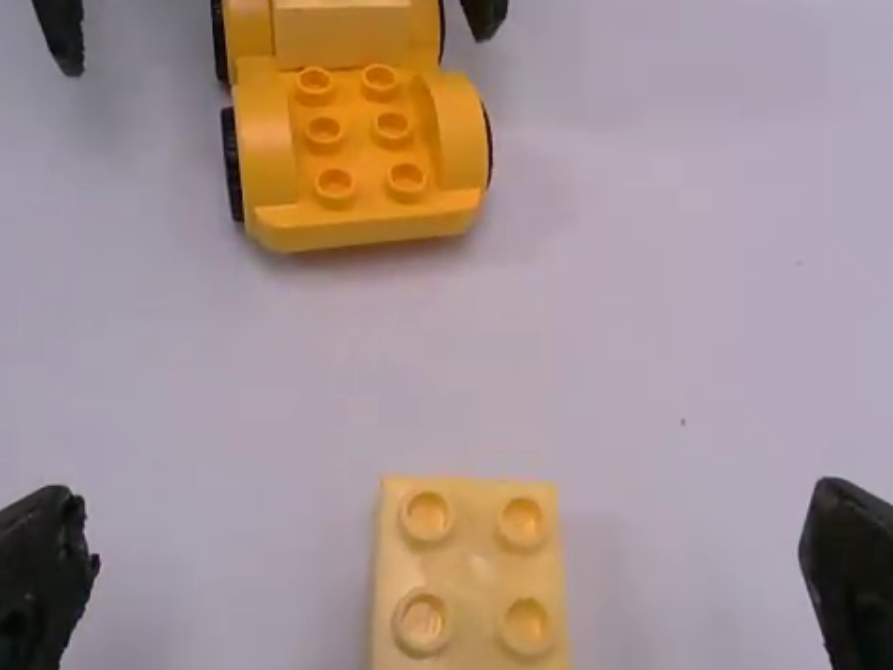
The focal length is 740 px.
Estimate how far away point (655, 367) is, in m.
0.18
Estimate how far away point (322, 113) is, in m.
0.17
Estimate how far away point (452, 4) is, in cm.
24.4
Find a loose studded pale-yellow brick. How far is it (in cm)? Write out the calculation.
Position in the image: (474, 595)
Edge pixels: (373, 586), (563, 586)
Size in the image = 563 - 373 = 190 px
Physical size ≈ 3.2 cm
Distance from the camera = focal length × physical size / size in the image = 740 × 3.2 / 190 = 12.5 cm
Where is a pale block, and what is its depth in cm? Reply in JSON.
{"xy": [341, 19], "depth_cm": 17.4}
